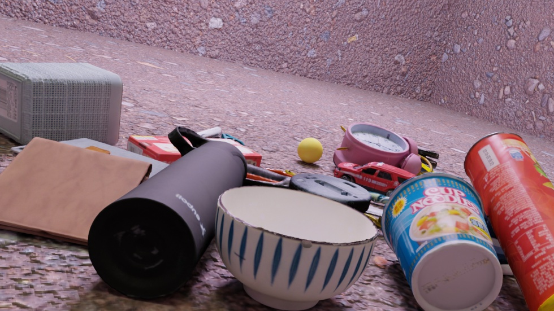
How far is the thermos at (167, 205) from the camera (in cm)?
43.5
